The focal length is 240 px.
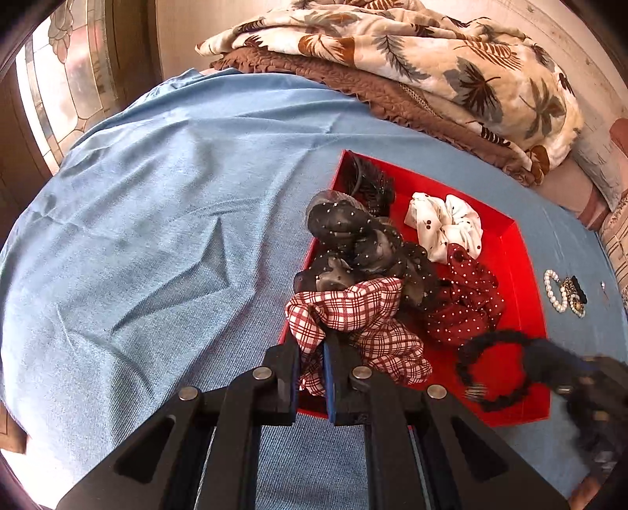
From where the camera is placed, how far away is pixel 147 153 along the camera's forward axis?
24.2 cm

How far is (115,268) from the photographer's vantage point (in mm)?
156

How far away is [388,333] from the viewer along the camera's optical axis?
4.48 inches

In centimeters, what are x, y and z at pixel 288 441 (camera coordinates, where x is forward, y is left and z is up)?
(11.5, 1.4, -10.6)

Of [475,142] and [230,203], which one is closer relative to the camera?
[230,203]

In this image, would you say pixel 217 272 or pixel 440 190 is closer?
pixel 217 272

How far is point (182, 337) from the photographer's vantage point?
0.460ft

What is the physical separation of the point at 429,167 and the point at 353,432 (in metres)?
0.344

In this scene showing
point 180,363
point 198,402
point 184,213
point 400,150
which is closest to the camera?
point 198,402

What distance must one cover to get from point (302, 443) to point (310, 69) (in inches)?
23.78

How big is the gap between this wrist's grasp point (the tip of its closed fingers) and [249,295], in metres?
0.057

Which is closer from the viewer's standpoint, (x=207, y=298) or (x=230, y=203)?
(x=207, y=298)

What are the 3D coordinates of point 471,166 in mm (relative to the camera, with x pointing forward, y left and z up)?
(347, -293, 177)

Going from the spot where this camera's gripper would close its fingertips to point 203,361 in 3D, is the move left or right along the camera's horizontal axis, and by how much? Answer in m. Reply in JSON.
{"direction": "left", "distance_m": 0.068}

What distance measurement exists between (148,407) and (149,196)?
0.673 feet

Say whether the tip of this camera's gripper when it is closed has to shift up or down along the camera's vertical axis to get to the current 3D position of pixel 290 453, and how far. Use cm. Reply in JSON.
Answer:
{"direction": "down", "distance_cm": 7.9}

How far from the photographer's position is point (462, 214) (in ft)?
0.687

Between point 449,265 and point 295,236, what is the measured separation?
0.127 meters

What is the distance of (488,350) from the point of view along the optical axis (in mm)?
160

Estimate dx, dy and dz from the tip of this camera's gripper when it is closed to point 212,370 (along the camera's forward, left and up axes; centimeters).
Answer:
(0.1, 6.2, -3.2)

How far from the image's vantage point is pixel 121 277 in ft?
0.504

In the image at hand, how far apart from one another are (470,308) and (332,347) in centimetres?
12.4

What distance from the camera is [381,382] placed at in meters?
0.072

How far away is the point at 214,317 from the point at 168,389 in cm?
6.0

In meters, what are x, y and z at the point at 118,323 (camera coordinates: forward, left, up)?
(0.132, 0.144, -0.045)

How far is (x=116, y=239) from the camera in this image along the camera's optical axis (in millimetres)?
173

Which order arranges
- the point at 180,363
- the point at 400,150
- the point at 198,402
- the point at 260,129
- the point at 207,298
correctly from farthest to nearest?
the point at 400,150 > the point at 260,129 > the point at 207,298 > the point at 180,363 > the point at 198,402
